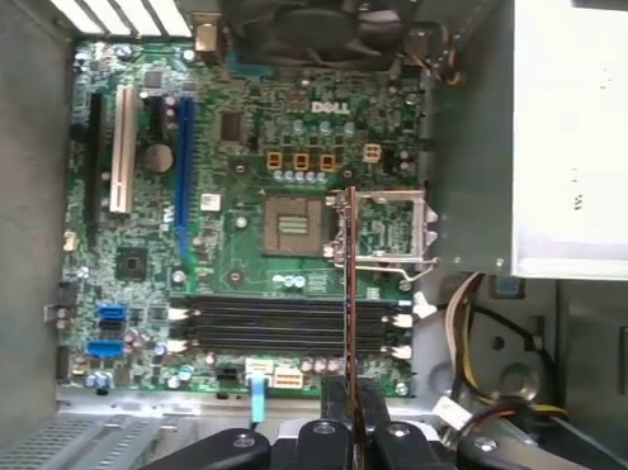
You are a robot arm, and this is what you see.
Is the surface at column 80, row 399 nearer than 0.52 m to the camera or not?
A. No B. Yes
B
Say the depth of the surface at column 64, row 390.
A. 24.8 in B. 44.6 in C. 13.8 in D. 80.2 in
C
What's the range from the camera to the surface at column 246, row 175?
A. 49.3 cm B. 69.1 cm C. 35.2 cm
C
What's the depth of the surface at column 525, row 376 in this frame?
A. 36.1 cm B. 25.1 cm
A
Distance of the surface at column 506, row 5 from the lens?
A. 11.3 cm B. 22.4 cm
B
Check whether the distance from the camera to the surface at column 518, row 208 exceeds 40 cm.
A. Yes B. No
B
